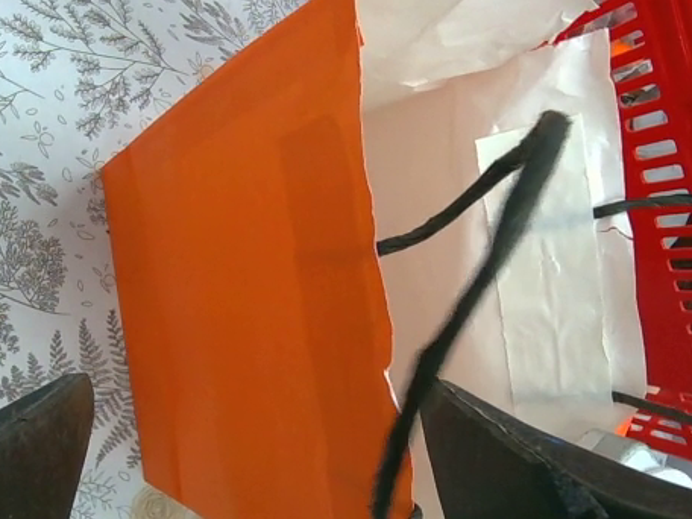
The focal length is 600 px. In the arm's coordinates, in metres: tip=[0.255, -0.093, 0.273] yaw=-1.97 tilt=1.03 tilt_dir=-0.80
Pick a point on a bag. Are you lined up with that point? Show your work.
Bag: at (211, 235)
Spot straight below the gripper: (34, 359)
Error right in the image ≈ 0.041 m
Error up in the image ≈ 0.058 m
Image right, in the arm's axes = (cos(yaw), sin(yaw)) = (cos(-1.97), sin(-1.97)) = (-0.389, -0.921)
Image up, in the arm's axes = (-sin(yaw), cos(yaw)) = (0.921, -0.389)
Move = error right × image right + error up × image up = 0.041 × (-0.389, -0.921) + 0.058 × (0.921, -0.389) = (0.037, -0.060) m
Goal = tip + move = (0.255, -0.093) + (0.037, -0.060) = (0.292, -0.153) m
Length of the move = √(0.037² + (-0.060)²) = 0.070 m
Lined up (within 0.02 m)? 0.070 ≥ 0.02, so no
